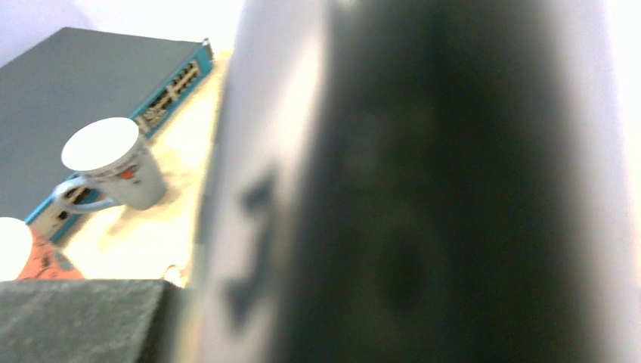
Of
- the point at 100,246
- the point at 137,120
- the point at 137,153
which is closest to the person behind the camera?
the point at 137,153

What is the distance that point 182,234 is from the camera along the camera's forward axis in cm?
34.7

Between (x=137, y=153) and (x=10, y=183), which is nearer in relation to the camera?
(x=137, y=153)

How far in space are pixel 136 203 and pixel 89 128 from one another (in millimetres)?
89

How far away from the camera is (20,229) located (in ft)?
0.788

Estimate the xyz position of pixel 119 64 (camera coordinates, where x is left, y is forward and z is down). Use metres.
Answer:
(0.307, 0.481, -0.181)

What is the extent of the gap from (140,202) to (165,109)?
16.2 centimetres

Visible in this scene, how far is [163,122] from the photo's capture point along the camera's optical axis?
0.459 metres

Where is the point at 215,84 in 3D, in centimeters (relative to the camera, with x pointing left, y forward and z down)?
(17.2, 50.8, -15.9)

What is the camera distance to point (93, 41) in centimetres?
53.1

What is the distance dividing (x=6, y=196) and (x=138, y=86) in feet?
0.643

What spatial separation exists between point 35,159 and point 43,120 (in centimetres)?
7.5

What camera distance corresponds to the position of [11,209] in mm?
329

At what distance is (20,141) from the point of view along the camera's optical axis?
39.2 cm

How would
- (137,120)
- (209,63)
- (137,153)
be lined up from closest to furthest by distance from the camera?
(137,153), (137,120), (209,63)

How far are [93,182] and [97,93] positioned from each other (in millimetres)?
202

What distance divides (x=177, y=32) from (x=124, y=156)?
39.6cm

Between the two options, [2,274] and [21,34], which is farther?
[21,34]

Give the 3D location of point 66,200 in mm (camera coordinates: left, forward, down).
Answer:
(255, 318, 13)

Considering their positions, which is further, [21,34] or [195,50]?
[21,34]

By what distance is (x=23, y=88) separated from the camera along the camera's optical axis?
0.461 metres

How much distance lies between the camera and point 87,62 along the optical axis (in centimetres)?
49.3

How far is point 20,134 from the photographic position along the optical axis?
0.400 m
